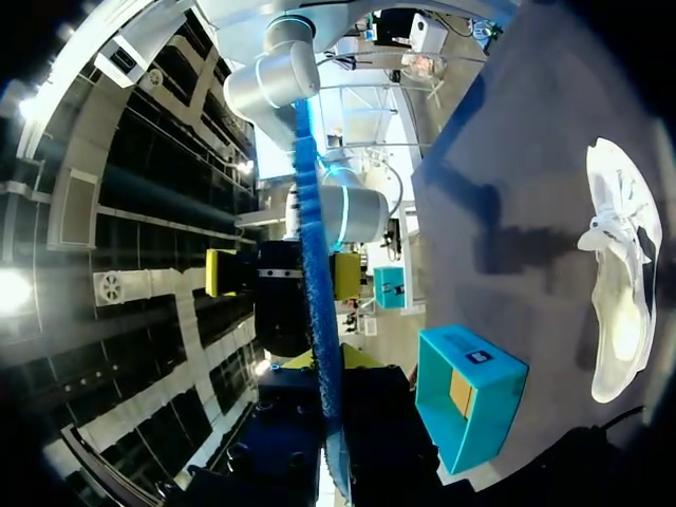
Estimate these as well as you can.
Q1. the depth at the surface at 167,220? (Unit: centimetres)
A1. 398.6

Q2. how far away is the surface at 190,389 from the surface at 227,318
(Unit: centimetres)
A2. 247.7

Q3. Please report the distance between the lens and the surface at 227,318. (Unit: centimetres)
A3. 593.7

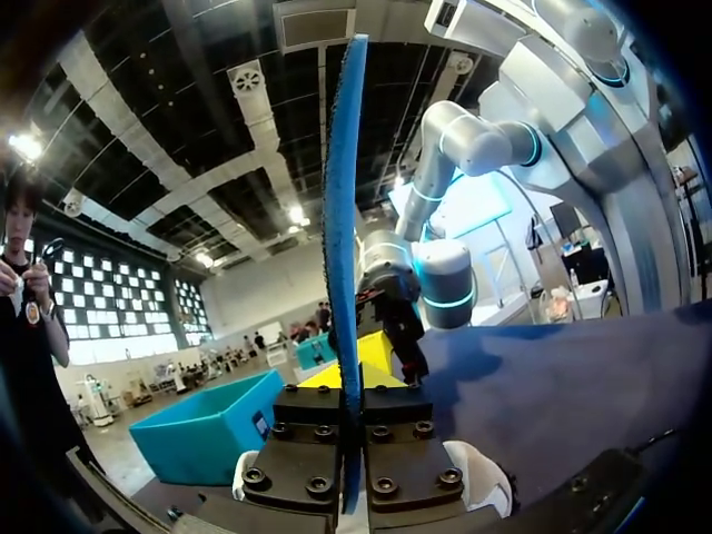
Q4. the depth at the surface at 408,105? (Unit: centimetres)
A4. 488.9

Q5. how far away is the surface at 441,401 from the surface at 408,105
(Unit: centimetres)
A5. 658.7

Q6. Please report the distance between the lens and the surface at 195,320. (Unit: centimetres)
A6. 690.5

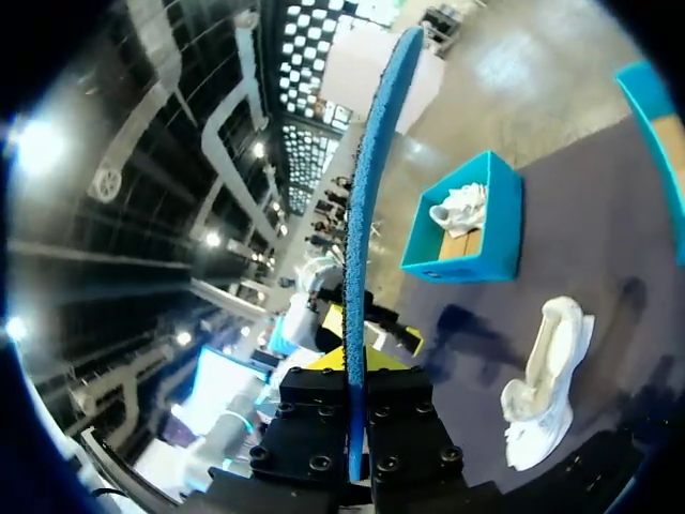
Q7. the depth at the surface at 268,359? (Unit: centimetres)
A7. 463.0

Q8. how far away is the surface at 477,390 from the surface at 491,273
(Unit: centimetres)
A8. 27.1

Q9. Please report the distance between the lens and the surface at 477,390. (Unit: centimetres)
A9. 39.6

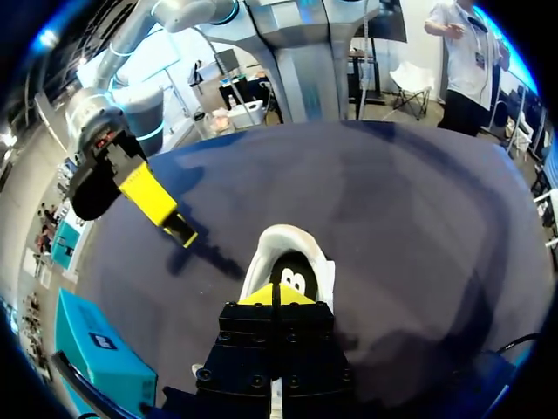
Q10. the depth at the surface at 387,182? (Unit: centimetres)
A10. 28.9

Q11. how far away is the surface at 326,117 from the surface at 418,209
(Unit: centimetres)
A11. 62.8

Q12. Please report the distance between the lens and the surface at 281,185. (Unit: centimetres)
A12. 34.6

